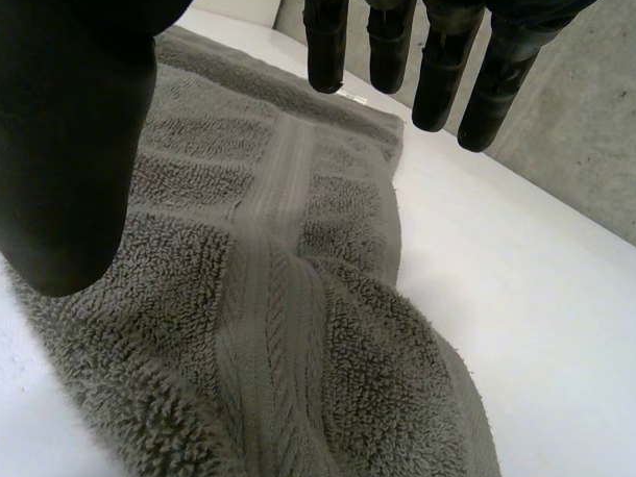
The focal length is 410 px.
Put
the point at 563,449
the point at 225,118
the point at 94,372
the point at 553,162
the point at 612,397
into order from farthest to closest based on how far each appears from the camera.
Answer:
the point at 553,162 → the point at 225,118 → the point at 612,397 → the point at 563,449 → the point at 94,372

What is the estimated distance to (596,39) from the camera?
542 millimetres

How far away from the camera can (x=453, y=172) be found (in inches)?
19.34

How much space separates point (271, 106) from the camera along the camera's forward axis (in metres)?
0.365

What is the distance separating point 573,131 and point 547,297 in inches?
14.95

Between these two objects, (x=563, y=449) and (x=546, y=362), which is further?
(x=546, y=362)

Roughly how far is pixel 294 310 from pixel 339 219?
10.3 centimetres

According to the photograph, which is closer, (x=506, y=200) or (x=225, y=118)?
(x=225, y=118)

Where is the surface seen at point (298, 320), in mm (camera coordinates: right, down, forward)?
(-7, 28, 139)

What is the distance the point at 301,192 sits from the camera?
25.0 cm

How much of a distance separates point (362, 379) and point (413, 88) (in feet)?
2.249

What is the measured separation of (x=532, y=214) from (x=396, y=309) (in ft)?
1.266

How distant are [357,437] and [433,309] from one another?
0.425 ft

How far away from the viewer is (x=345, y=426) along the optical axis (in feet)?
0.396

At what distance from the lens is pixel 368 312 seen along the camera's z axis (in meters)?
0.159

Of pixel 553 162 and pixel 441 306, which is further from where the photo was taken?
pixel 553 162

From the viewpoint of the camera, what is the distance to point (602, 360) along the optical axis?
26.6 cm

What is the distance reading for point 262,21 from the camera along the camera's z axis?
0.879 meters

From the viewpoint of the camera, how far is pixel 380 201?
10.91 inches

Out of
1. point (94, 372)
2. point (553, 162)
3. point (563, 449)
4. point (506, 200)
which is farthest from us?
point (553, 162)

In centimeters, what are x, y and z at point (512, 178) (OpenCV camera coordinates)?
(28.1, -8.7, 59.6)

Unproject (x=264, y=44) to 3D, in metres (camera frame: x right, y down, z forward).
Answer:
(-0.093, -0.335, 0.698)

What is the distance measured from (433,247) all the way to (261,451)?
229 millimetres
